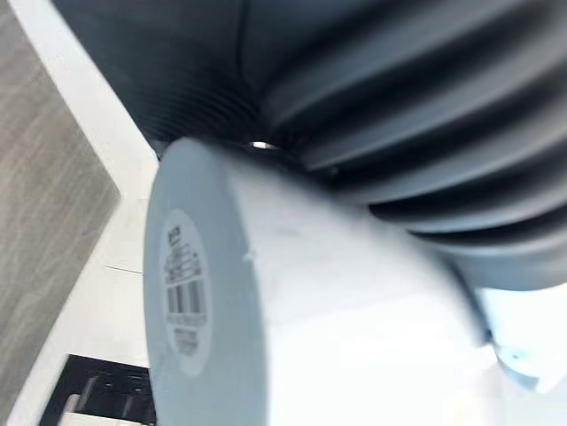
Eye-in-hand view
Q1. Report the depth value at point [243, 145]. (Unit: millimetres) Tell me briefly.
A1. From the lens, point [243, 145] is about 70 millimetres away.

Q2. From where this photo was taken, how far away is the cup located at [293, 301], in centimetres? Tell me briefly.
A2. The range from the camera to the cup located at [293, 301] is 5.2 centimetres.

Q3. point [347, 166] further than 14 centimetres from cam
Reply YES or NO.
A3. NO

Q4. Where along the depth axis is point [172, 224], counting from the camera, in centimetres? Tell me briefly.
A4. Looking through the camera, point [172, 224] is about 8.1 centimetres away.

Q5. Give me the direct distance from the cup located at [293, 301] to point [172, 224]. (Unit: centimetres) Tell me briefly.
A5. distance from the cup located at [293, 301] to point [172, 224] is roughly 4.8 centimetres

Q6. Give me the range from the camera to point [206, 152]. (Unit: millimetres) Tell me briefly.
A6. The camera sees point [206, 152] at a depth of 65 millimetres.

